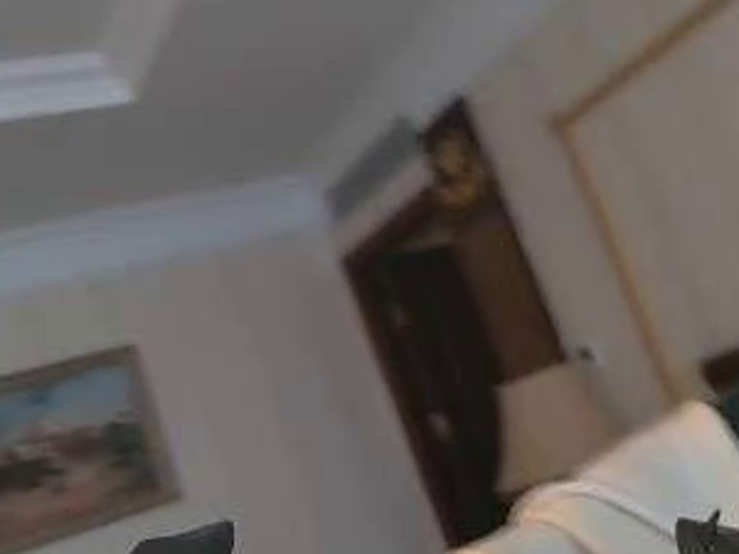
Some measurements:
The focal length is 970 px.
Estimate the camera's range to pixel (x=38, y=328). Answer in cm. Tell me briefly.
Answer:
Pixel (x=38, y=328) is at a depth of 340.7 cm.
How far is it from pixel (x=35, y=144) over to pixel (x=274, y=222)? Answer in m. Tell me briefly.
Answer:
The Euclidean distance from pixel (x=35, y=144) to pixel (x=274, y=222) measures 1.236 m.
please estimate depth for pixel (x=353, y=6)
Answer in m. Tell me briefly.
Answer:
Along the camera's viewing axis, pixel (x=353, y=6) is 2.786 m out.
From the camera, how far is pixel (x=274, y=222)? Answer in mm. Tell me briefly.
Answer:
Pixel (x=274, y=222) appears at a camera distance of 3930 mm.
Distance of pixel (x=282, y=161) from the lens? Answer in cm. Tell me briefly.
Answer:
Pixel (x=282, y=161) has a depth from the camera of 377.5 cm.
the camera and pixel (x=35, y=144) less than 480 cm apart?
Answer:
Yes.
